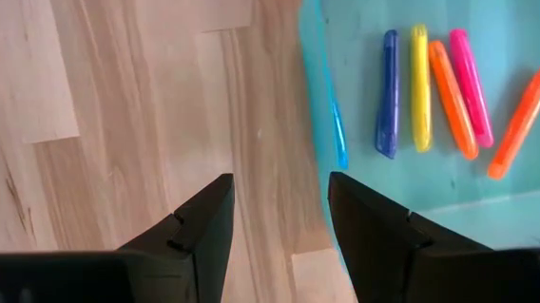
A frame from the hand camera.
gap fingertips the orange marker at (452, 98) (cm) = 16.7
fingertips → the blue marker at (386, 132) (cm) = 13.3
